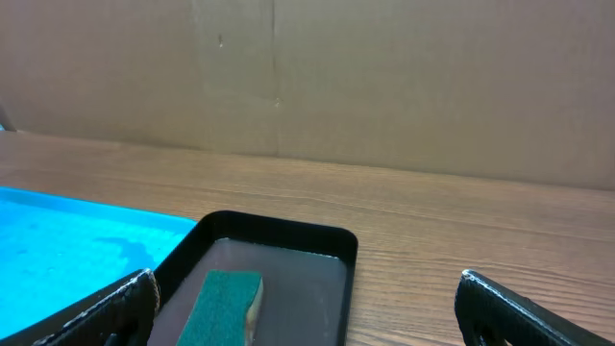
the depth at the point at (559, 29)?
Roughly 0.460 m.
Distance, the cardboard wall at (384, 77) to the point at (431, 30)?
Roughly 0.101 m.
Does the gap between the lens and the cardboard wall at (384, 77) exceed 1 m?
No.
